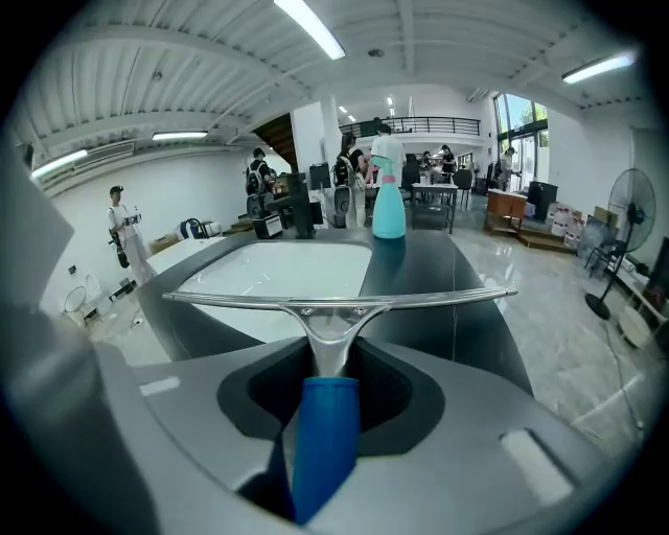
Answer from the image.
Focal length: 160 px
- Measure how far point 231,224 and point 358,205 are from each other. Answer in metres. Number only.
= 4.72
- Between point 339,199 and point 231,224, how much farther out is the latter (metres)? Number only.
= 2.50
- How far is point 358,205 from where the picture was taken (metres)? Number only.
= 2.44
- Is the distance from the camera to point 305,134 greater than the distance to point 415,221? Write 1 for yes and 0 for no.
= 1
